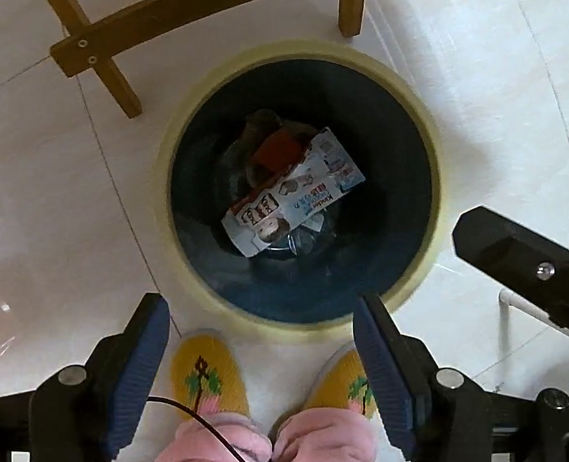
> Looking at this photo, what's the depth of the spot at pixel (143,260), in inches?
20.5 inches.
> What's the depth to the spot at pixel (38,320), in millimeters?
515 millimeters.
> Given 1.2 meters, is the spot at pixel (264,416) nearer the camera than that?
Yep.
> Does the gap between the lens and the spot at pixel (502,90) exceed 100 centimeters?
Nope.
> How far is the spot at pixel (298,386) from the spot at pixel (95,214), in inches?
15.7 inches.
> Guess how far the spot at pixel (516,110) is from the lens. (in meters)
0.549 meters.
